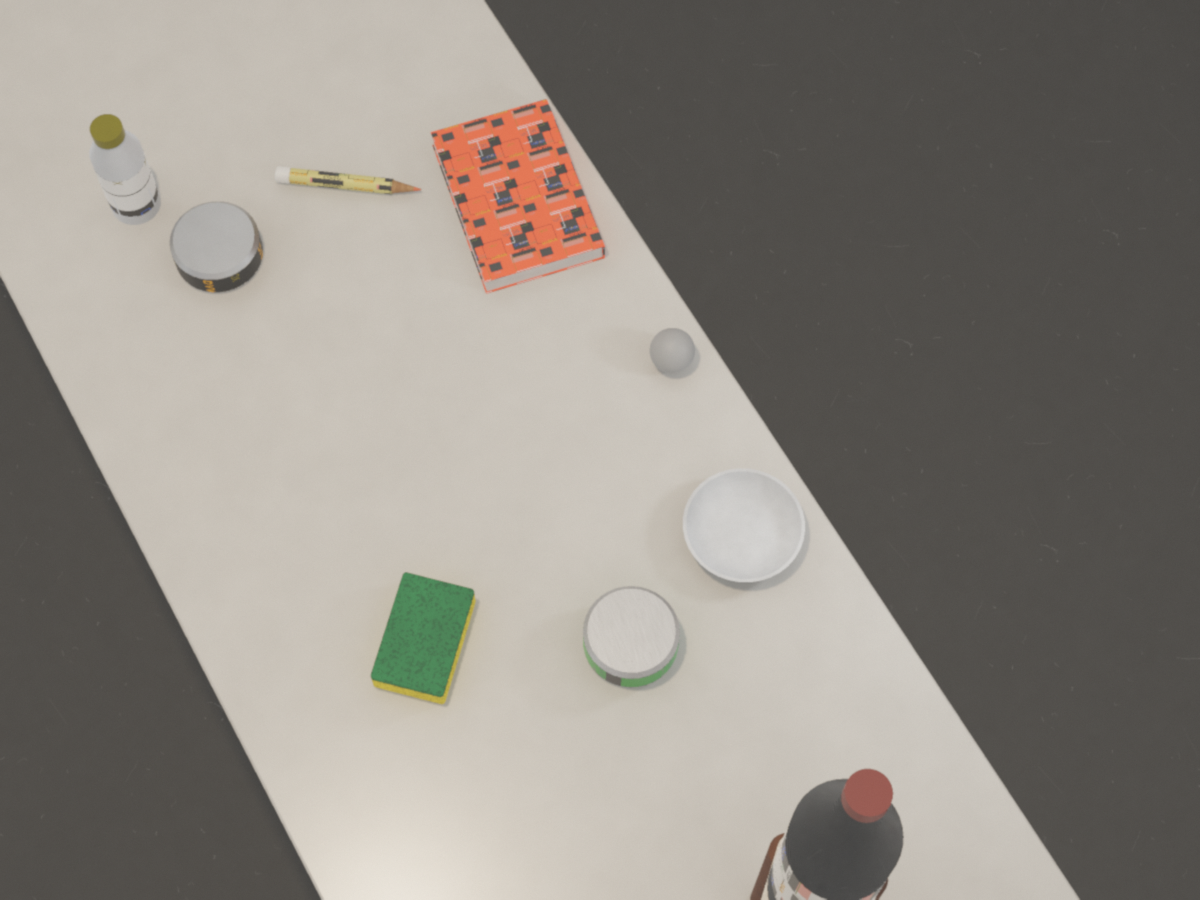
The estimated depth of the bottle seen at x=123, y=171 from the camera is 1.88 meters.
The distance from the camera to the spot at x=1038, y=496 is 2.57 meters.
The estimated distance from the marker seen at x=341, y=181 to the bottle seen at x=123, y=171 is 0.21 meters.
The bowl seen at x=743, y=525 sits 1.84 meters from the camera.
Measured from the camera, the marker seen at x=341, y=181 is 1.97 meters away.
The image puts the book seen at x=517, y=196 at a depth of 1.95 meters.
